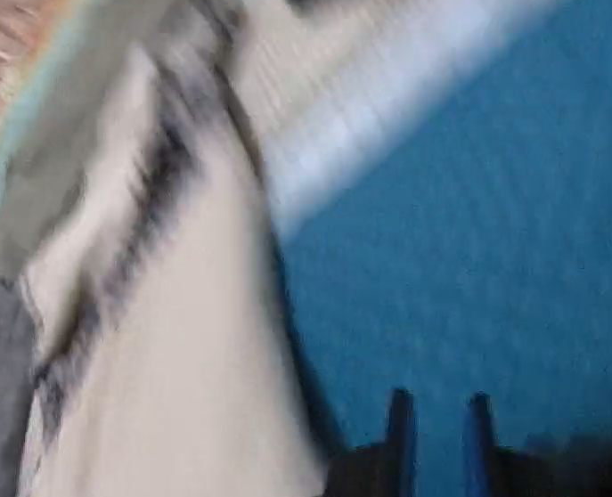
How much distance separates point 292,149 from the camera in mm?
301

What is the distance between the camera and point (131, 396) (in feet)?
1.13

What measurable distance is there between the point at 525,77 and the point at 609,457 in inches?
5.38

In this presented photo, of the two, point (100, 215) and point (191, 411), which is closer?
point (191, 411)

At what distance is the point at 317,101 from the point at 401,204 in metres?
0.12

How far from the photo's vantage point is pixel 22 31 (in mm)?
1358

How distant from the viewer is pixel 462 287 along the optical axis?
172mm

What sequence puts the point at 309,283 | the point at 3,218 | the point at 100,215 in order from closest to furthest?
the point at 309,283 → the point at 100,215 → the point at 3,218

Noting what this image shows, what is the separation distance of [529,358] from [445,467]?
1.67 inches

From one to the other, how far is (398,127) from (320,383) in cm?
11.2

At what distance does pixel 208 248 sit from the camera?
1.016 feet

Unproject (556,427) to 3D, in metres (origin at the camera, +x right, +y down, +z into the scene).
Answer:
(0.067, 0.049, 0.132)

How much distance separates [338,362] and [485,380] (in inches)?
2.56

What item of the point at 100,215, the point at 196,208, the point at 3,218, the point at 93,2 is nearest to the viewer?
the point at 196,208

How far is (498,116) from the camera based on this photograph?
0.615 ft

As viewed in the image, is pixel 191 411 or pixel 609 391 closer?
pixel 609 391

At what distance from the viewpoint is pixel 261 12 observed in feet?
1.50

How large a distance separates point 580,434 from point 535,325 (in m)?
0.04

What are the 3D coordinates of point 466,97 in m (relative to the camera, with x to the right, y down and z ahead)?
(0.061, -0.061, 0.205)

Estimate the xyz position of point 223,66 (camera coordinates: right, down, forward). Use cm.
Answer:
(-7.0, -14.3, 41.7)

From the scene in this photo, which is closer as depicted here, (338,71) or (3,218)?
(338,71)

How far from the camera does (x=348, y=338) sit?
0.20m

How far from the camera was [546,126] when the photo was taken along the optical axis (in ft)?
0.55
